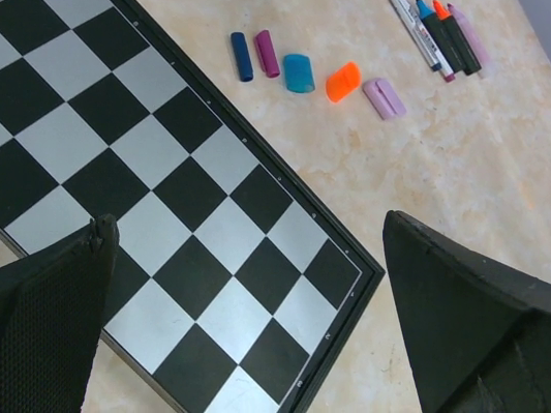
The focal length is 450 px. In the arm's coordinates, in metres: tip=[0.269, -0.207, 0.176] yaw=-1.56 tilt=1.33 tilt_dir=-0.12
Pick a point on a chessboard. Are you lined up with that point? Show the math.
Chessboard: pixel (67, 123)
Going straight down, the gripper lands at: (154, 281)
Offset right in the image ≈ -0.060 m
Offset up in the image ≈ 0.083 m
Image right, in the arm's axes = (cos(yaw), sin(yaw)) = (cos(-1.56), sin(-1.56)) = (0.011, -1.000)
Image up, in the arm's axes = (-sin(yaw), cos(yaw)) = (1.000, 0.011)
Move = offset right · image right + offset up · image up = -0.060 · (0.011, -1.000) + 0.083 · (1.000, 0.011) = (0.082, 0.061) m
Goal = tip + move = (0.269, -0.207) + (0.082, 0.061) = (0.351, -0.146) m
Length of the move = √(0.082² + 0.061²) = 0.102 m
Lined up (within 0.02 m)? 0.102 ≥ 0.02, so no
